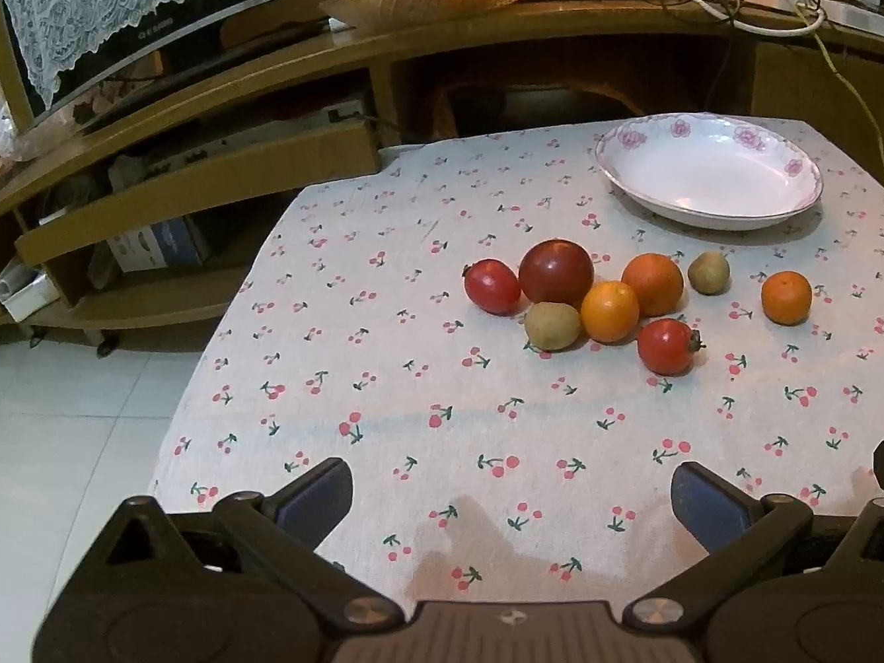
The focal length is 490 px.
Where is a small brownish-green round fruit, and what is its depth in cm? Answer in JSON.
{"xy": [553, 325], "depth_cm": 25.5}
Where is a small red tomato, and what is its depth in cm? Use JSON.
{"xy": [491, 286], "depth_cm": 28.0}
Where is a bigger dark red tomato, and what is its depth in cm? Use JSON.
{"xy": [557, 269], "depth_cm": 26.4}
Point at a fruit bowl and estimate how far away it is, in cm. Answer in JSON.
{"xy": [400, 6], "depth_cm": 34.9}
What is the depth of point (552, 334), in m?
0.255
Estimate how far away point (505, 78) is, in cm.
49.9
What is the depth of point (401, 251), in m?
0.350
